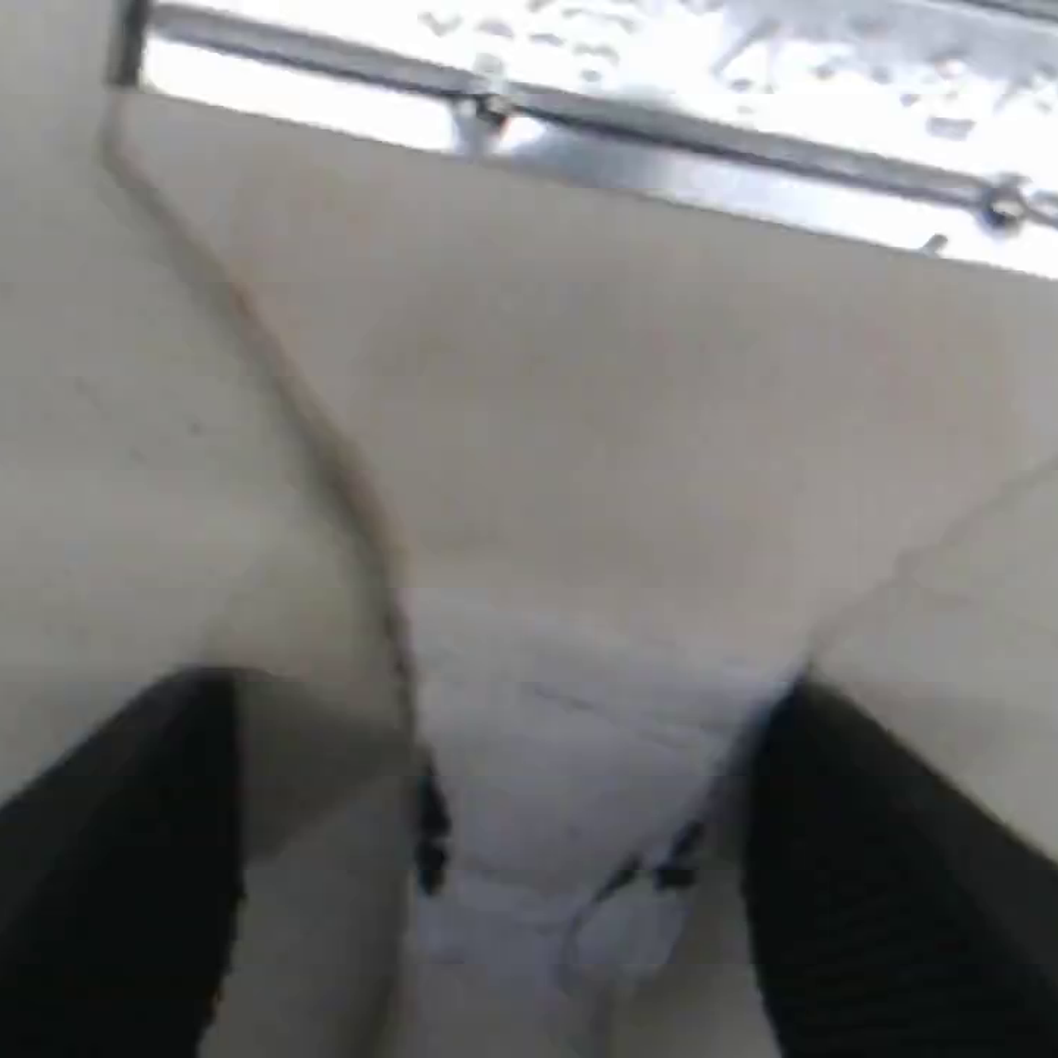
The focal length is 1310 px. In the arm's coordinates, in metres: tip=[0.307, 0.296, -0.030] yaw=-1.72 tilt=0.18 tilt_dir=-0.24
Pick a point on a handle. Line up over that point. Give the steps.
Handle: pixel (575, 779)
Where the gripper would land: (489, 785)
Offset right in the image ≈ 0.007 m
Offset up in the image ≈ 0.004 m
Image right, in the arm's axes = (cos(yaw), sin(yaw)) = (cos(-1.72), sin(-1.72)) = (-0.149, -0.989)
Image up, in the arm's axes = (-sin(yaw), cos(yaw)) = (0.989, -0.149)
Move = offset right × image right + offset up × image up = 0.007 × (-0.149, -0.989) + 0.004 × (0.989, -0.149) = (0.003, -0.008) m
Target = tip + move = (0.307, 0.296) + (0.003, -0.008) = (0.310, 0.288) m
Distance to move = √(0.003² + (-0.008)²) = 0.009 m
Lined up before moving (within 0.02 m)? 0.009 < 0.02, so yes
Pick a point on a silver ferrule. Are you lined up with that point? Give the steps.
Silver ferrule: pixel (716, 134)
Where the gripper would land: (489, 785)
Offset right in the image ≈ 0.016 m
Offset up in the image ≈ 0.058 m
Image right, in the arm's axes = (cos(yaw), sin(yaw)) = (cos(-1.72), sin(-1.72)) = (-0.149, -0.989)
Image up, in the arm's axes = (-sin(yaw), cos(yaw)) = (0.989, -0.149)
Move = offset right × image right + offset up × image up = 0.016 × (-0.149, -0.989) + 0.058 × (0.989, -0.149) = (0.055, -0.024) m
Target = tip + move = (0.307, 0.296) + (0.055, -0.024) = (0.362, 0.272) m
Distance to move = √(0.055² + (-0.024)²) = 0.060 m
Lined up (within 0.02 m)? 0.060 ≥ 0.02, so no
